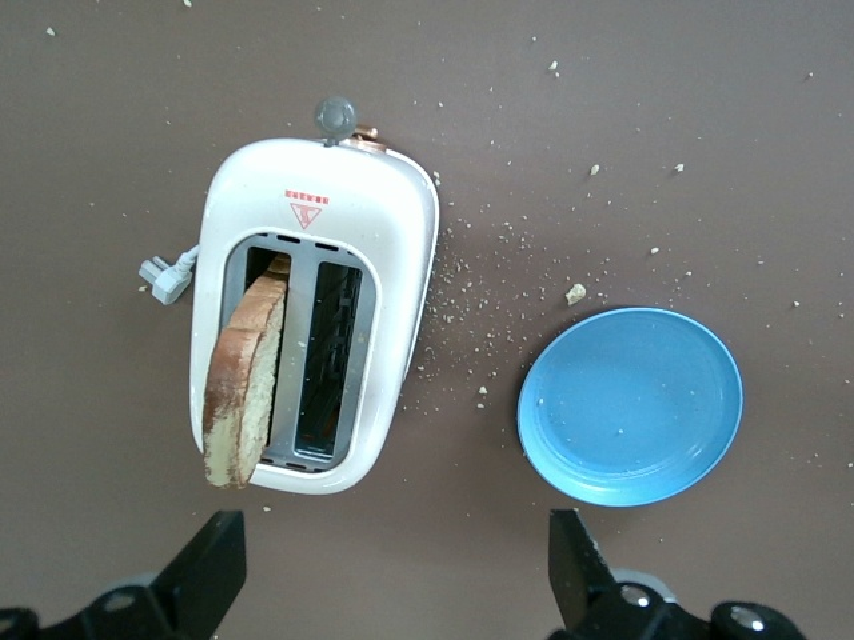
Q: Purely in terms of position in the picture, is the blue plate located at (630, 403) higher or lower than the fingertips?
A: higher
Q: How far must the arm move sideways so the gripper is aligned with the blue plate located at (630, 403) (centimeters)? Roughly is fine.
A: 19 cm to the right
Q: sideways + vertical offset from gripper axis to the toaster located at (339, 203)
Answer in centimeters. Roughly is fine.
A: 4 cm to the left, 12 cm up
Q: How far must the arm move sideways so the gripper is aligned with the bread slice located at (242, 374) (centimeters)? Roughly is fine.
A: 8 cm to the left
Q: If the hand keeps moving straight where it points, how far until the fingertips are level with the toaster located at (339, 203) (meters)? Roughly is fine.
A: 0.12 m
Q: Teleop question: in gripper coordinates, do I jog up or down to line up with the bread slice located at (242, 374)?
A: up
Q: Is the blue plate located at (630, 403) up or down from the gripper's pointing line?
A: down
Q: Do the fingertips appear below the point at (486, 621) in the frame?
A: no
